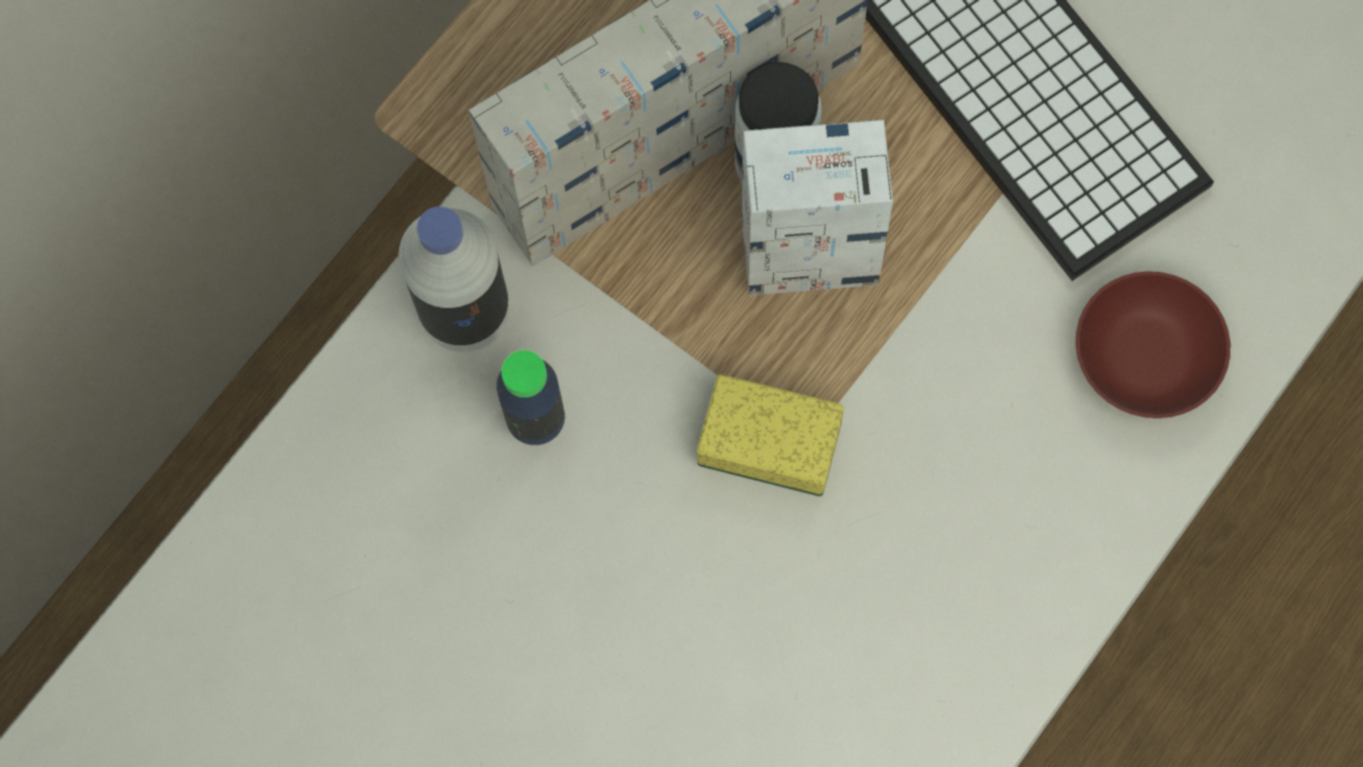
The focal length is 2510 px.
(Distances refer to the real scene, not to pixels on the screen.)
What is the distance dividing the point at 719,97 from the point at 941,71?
19.3 centimetres

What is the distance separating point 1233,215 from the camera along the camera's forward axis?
6.091 feet

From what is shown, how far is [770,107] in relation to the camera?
175.2cm

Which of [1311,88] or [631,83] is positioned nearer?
[631,83]

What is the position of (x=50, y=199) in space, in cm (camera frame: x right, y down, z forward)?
(-53.6, -15.7, 213.0)

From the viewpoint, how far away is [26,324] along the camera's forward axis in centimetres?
223.9

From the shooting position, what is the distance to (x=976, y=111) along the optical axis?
73.44 inches

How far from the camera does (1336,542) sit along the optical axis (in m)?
2.686

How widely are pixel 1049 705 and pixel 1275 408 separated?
1.072 metres

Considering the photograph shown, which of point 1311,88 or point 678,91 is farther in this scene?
point 1311,88

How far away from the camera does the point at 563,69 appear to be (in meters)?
1.698

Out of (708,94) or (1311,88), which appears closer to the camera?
(708,94)

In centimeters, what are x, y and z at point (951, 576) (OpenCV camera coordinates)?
(19.2, 13.7, 178.0)

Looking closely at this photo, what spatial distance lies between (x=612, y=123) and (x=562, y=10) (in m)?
0.239

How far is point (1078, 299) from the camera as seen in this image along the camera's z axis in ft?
6.035

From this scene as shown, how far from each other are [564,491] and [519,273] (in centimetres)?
16.9

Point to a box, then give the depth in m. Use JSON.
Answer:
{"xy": [815, 206], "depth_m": 1.681}

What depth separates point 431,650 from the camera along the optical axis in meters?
1.771
